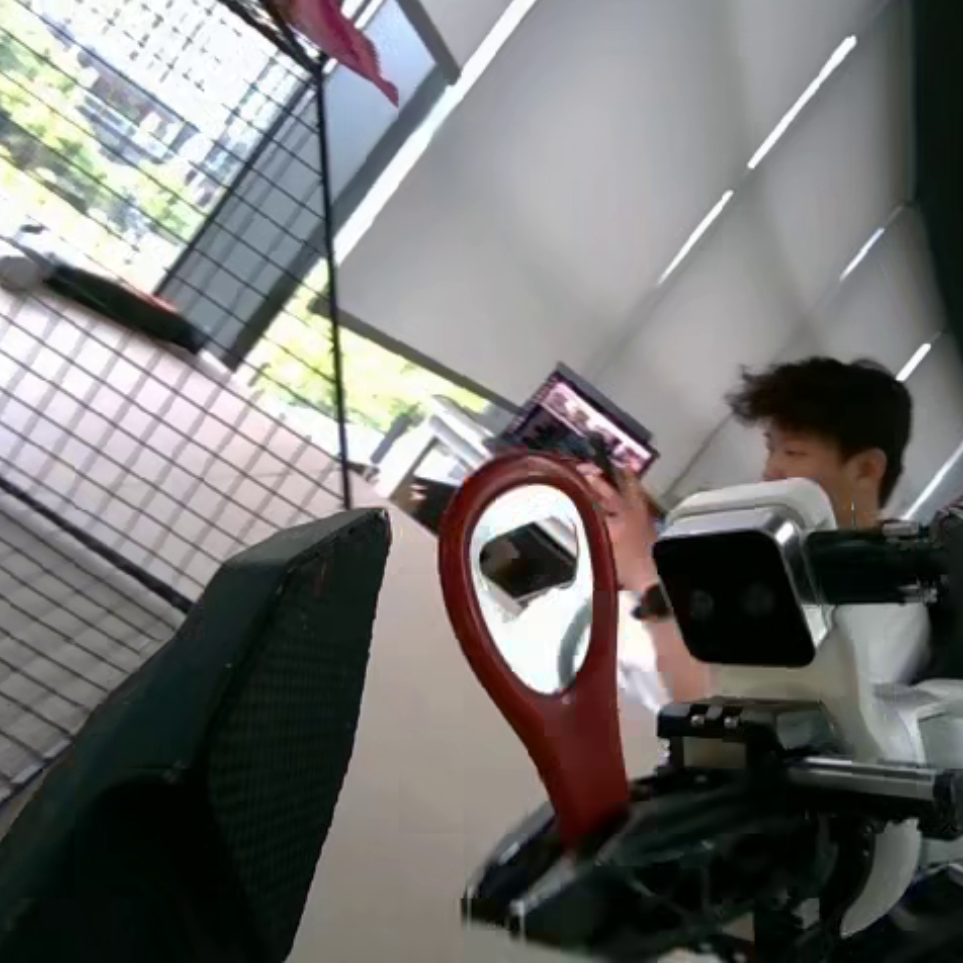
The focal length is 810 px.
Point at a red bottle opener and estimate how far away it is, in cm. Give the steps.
Location: (567, 729)
Opposite edges: (506, 456), (576, 842)
Span in the image = √((576 − 506)² + (842 − 456)²) = 392 px
Real span ≈ 6.9 cm
Depth = focal length × real span ÷ span in the image = 810 × 6.9 ÷ 392 = 14.3 cm
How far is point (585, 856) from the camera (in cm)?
13.6
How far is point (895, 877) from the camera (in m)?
0.20
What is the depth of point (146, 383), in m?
0.51
